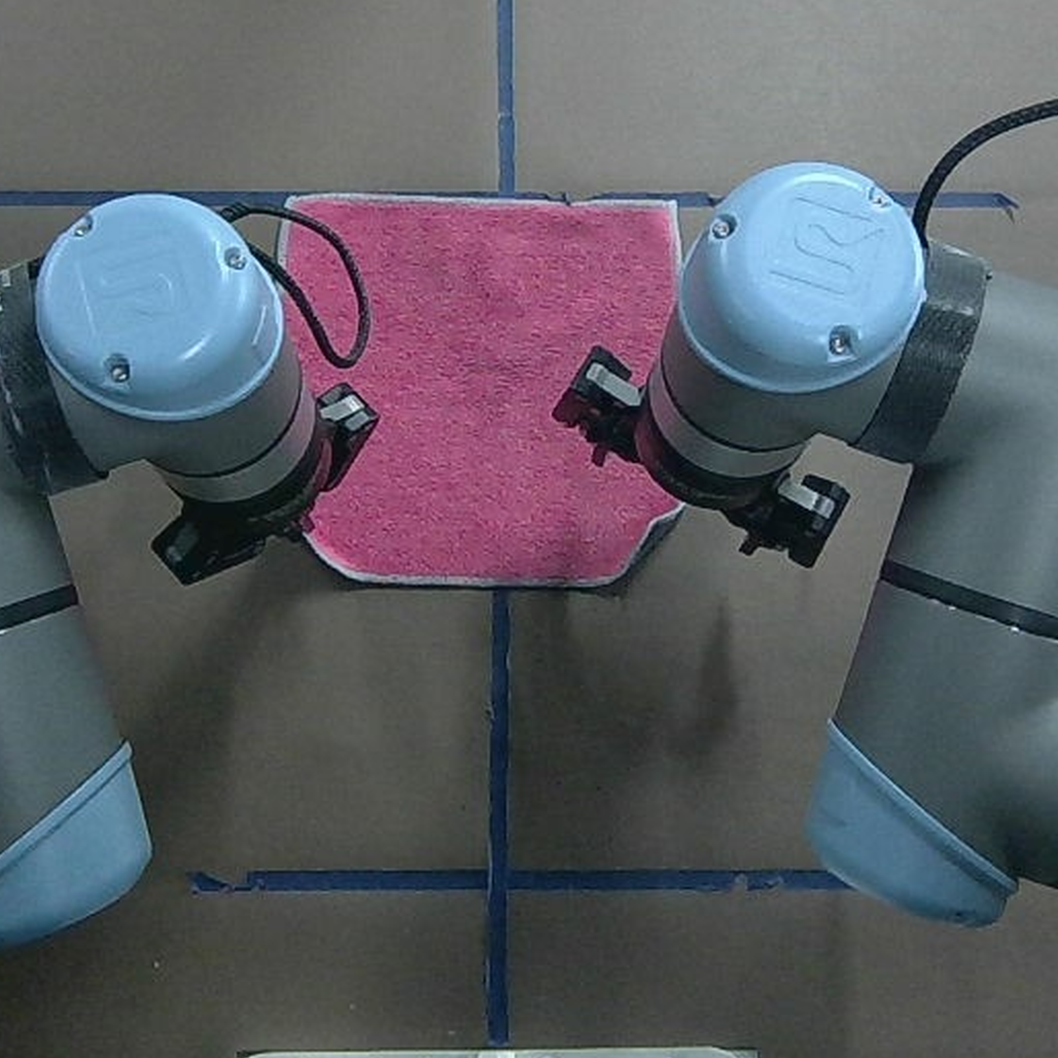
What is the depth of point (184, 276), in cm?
48.3
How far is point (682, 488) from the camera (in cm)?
64.5
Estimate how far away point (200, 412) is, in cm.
50.1
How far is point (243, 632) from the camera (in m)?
0.801
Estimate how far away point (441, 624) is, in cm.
80.0
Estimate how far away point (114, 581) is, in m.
0.815
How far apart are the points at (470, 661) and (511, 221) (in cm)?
27.1
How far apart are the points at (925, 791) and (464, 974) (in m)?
0.350
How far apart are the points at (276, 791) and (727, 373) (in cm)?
40.4
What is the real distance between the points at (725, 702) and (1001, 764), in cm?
31.9
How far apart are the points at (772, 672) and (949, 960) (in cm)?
16.9
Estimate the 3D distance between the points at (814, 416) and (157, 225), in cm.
23.7
